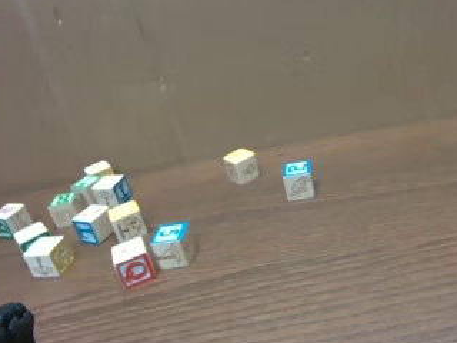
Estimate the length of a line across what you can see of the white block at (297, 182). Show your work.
Physical span ≈ 4.1 cm
Edge pixels: (295, 161), (300, 199)
Span in pixels = sqrt((300 - 295)^2 + (199 - 161)^2) = 38 px
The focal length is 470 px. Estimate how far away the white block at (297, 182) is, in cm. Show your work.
Distance from the camera = focal length * physical span / span in pixels = 470 * 4.1 / 38 = 50.7 cm
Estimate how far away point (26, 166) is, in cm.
66.6
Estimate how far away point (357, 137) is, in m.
0.596
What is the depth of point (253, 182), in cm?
55.2
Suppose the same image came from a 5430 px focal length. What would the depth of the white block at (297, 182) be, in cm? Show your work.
Distance from the camera = focal length * physical span / span in pixels = 5430 * 4.1 / 38 = 585.9 cm
